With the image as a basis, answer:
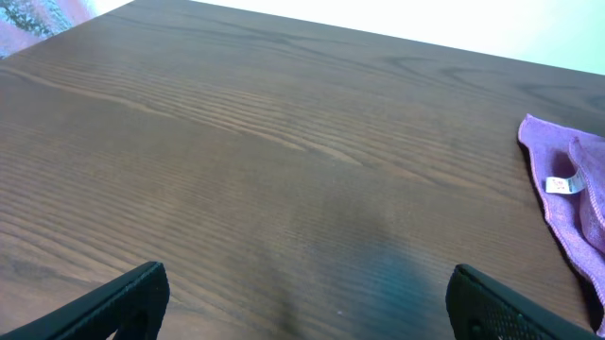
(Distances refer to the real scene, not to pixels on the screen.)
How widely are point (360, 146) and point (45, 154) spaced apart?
0.323m

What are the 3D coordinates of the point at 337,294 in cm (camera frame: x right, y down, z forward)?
(2.3, 9.1, 22.5)

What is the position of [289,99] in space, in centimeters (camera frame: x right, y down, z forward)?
(-2.0, -9.1, 39.4)

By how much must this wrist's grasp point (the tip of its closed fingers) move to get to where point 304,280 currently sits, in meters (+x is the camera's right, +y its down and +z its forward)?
(0.001, 0.049, 0.136)

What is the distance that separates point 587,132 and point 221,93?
460 millimetres

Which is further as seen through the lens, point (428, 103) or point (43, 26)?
point (43, 26)

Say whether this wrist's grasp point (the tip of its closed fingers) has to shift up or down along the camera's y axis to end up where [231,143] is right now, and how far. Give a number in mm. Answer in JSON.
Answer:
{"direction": "up", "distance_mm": 63}

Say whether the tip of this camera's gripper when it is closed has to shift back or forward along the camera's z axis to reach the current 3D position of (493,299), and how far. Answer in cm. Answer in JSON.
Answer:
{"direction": "back", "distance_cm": 2.3}

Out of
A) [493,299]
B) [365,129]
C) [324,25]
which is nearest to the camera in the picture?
[493,299]

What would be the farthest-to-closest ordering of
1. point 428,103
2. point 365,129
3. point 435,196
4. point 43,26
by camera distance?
point 43,26
point 428,103
point 365,129
point 435,196

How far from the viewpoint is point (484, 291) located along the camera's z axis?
0.076 m

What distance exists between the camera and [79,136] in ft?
1.067

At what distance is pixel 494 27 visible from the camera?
509mm

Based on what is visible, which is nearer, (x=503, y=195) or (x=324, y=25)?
(x=503, y=195)

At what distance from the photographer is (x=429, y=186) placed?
0.304 metres

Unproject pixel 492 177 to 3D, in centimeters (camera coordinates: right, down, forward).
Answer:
(19.5, 0.7, 31.8)

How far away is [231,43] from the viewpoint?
1.625 ft

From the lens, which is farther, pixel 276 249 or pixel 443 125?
pixel 443 125

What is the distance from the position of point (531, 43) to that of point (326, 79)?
0.368 meters

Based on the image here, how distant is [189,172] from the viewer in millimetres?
299

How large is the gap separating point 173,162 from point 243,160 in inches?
2.72

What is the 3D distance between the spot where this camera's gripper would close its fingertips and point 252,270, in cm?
15.1

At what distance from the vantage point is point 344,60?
0.476 metres

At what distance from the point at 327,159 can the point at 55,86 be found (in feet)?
1.178

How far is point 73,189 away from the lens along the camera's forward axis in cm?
27.7

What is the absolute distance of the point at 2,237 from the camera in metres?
0.241

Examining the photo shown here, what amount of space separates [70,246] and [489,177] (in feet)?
1.272
